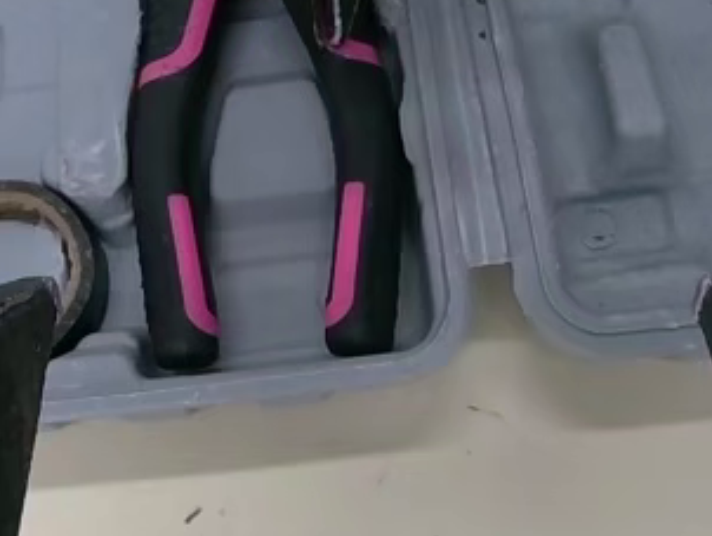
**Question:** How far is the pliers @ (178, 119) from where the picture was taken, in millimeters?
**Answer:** 179

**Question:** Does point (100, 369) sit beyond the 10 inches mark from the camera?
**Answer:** no

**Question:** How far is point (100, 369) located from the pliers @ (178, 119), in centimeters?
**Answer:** 5.0

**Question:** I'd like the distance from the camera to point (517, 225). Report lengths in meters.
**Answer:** 0.168

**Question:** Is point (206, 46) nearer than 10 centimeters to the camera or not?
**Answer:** no

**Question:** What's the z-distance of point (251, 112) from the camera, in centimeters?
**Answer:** 18.8

